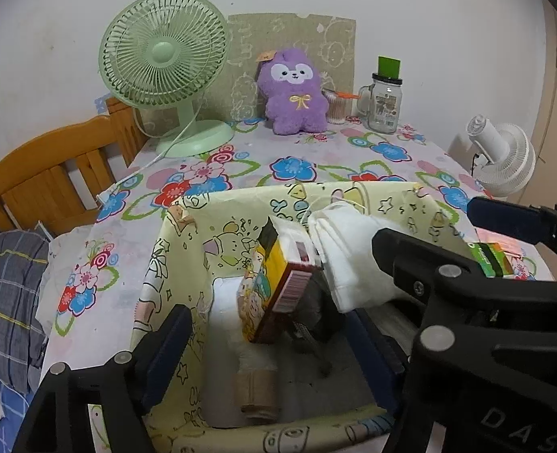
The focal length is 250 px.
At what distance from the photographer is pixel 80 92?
1.368ft

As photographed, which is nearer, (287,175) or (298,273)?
(298,273)

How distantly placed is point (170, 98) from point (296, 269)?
37.4 centimetres

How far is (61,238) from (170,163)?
36.5 centimetres

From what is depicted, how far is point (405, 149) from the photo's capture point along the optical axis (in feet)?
1.507

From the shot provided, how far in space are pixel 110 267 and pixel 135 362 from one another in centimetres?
23.3

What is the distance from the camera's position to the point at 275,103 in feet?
1.542

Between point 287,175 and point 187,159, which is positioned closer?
point 287,175

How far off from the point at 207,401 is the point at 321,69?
67.6cm

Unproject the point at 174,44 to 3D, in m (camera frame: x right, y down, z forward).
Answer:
(-0.149, -0.276, 0.272)

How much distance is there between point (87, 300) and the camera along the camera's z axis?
206mm

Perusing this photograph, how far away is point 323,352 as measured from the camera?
0.167 metres

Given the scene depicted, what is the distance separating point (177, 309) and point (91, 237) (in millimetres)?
291

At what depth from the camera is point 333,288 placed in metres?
0.126

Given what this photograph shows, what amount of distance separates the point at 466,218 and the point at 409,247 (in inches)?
12.51

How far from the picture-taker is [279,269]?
0.133 metres

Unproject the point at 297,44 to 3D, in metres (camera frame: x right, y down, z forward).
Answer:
(0.051, -0.444, 0.483)

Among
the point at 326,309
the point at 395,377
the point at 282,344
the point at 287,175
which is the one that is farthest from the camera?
the point at 287,175

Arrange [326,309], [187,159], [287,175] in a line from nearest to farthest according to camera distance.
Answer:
[326,309]
[287,175]
[187,159]

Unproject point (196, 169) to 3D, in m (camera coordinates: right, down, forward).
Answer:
(-0.139, -0.098, 0.400)

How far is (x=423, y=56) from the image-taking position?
20.02 inches

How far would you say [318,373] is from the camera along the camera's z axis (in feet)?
0.516

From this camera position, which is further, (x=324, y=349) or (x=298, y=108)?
(x=298, y=108)
